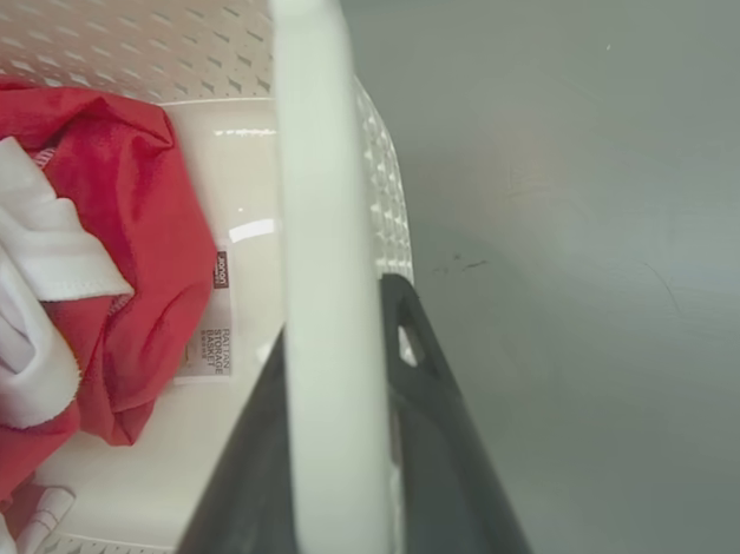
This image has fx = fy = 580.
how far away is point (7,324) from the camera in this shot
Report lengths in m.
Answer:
Roughly 0.184 meters.
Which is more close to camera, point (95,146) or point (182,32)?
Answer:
Point (182,32).
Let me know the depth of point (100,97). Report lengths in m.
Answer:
Roughly 0.208 meters.
